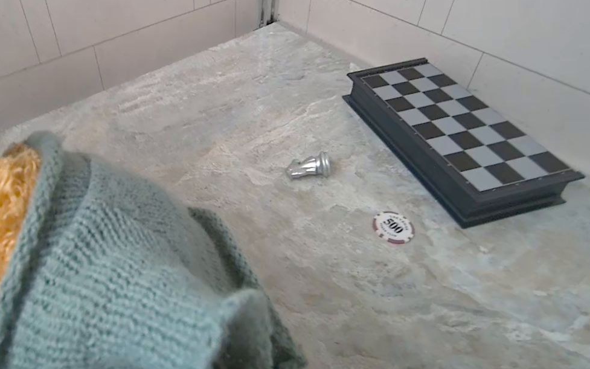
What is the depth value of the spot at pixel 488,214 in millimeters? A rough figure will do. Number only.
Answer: 521
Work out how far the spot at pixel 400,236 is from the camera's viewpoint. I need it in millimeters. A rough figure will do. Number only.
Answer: 488
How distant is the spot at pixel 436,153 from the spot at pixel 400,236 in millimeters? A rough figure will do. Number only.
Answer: 107
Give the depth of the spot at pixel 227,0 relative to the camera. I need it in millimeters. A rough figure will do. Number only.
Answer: 786
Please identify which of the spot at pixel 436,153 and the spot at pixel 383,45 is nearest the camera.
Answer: spot at pixel 436,153
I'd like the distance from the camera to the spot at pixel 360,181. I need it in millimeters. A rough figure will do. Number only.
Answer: 541
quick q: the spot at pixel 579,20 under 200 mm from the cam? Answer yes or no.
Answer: No.
